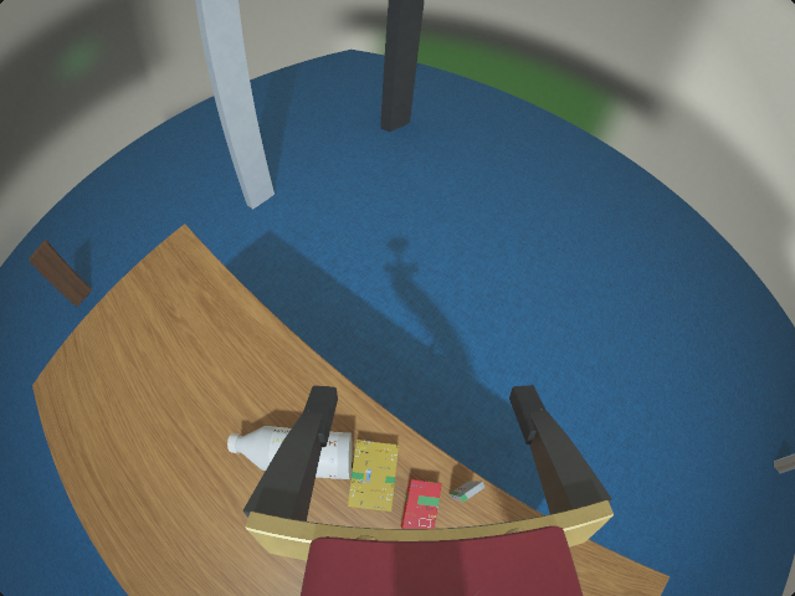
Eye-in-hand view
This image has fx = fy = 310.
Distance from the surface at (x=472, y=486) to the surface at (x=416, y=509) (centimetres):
8.5 centimeters
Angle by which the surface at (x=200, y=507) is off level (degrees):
0°
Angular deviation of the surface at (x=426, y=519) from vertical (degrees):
90°
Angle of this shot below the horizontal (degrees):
58°
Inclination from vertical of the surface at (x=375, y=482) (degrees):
90°
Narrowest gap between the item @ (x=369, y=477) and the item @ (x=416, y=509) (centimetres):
1.9 centimeters
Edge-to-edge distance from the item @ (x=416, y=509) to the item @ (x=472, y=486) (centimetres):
1.9 centimeters
